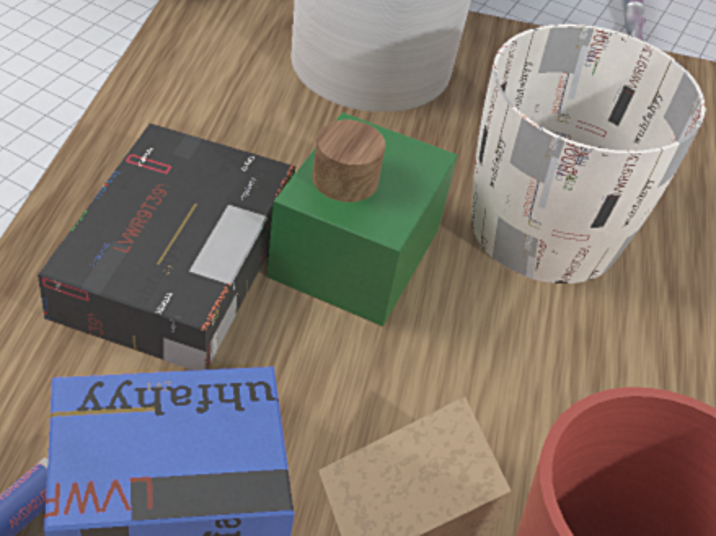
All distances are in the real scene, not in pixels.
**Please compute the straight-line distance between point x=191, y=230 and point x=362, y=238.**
2.9 in

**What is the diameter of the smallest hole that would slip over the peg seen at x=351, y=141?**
1.1 in

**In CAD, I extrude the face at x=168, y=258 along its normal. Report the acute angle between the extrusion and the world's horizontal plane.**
90 deg

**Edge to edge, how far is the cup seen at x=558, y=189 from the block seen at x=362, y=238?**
0.4 in

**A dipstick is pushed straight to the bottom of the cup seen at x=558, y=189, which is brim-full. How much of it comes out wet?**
3.0 in

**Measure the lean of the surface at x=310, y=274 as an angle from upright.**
0 deg

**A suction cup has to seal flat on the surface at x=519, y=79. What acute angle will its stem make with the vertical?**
86 deg

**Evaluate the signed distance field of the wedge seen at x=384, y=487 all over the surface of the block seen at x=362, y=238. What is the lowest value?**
2.4 in

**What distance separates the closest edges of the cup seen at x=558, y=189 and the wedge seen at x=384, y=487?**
3.7 in

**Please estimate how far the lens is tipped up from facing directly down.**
43 deg

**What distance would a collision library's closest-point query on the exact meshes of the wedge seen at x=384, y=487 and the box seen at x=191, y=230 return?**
2.4 in

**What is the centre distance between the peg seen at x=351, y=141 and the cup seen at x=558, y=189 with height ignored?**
4.1 in

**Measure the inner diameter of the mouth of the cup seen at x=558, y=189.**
3.3 in

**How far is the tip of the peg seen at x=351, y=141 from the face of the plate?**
0.8 in

